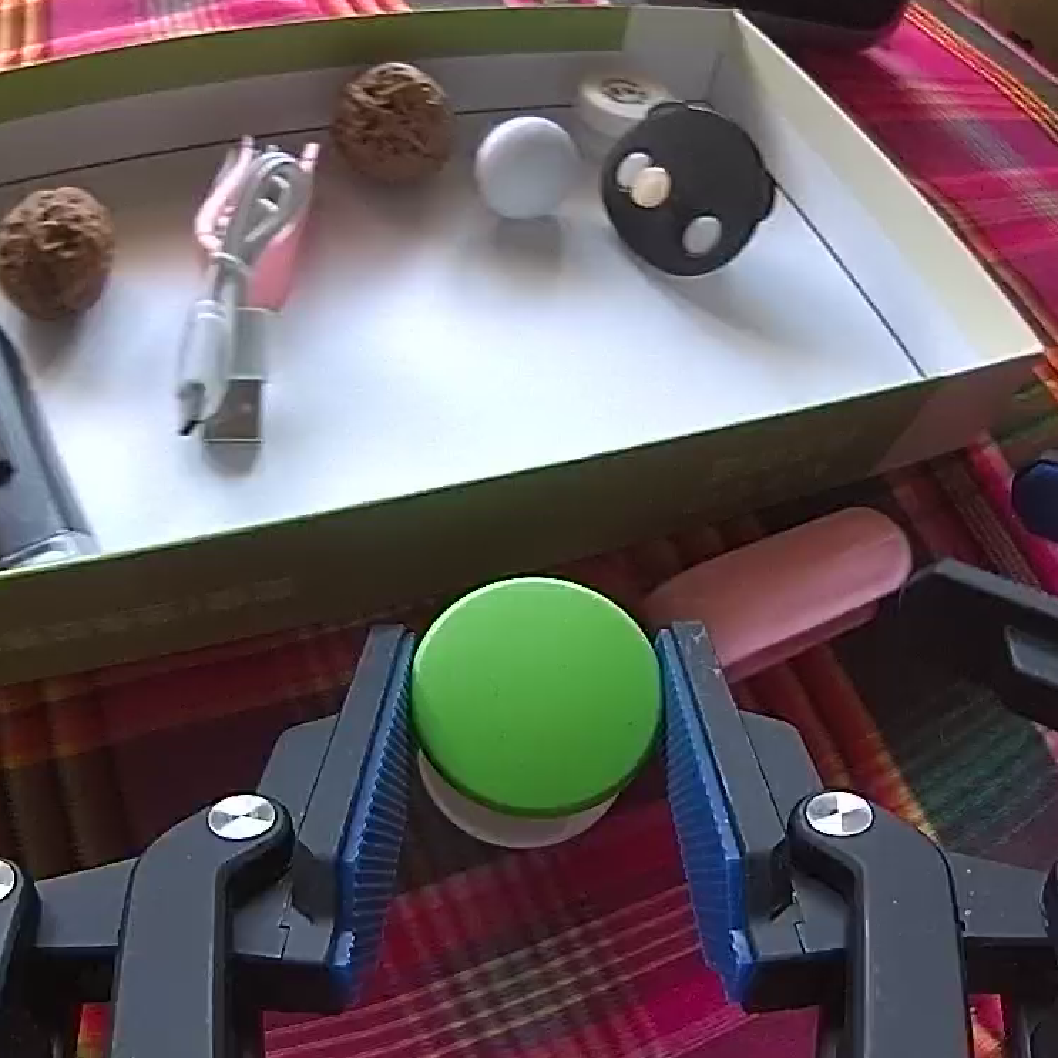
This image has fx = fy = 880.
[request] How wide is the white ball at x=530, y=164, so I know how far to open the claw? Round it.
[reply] 3 centimetres.
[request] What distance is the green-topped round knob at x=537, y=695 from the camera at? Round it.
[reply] 10 centimetres.
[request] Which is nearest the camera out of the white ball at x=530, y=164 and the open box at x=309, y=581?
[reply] The open box.
